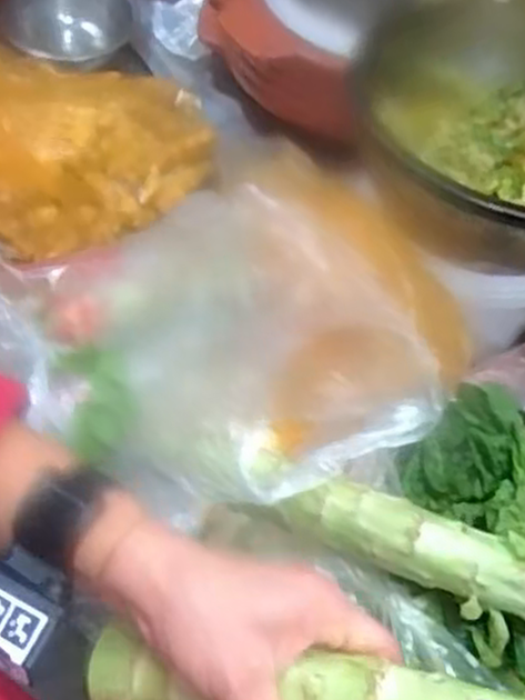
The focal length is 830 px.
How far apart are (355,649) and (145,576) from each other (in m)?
0.099

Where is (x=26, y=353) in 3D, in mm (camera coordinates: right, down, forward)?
(-160, 3, 544)

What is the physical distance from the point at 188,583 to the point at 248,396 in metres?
0.215

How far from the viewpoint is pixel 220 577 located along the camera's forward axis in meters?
0.383

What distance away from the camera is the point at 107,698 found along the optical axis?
0.406 meters

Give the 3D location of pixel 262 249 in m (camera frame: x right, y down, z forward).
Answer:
(-0.002, -0.077, 0.634)

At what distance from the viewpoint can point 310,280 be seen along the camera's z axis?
592 mm

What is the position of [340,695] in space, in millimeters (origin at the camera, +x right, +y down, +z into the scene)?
(31, 144, 364)

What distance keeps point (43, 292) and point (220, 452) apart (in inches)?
10.30

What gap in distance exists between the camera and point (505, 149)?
0.760 m

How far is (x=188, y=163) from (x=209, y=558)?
1.998 feet

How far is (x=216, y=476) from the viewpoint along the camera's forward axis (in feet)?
1.716

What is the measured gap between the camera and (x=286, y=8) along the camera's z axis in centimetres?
109.7

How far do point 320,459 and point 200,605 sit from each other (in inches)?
5.96

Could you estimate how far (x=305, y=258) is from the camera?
602 millimetres

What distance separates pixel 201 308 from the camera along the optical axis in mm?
664

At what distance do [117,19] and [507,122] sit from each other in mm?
539

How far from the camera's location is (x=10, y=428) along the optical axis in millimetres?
416
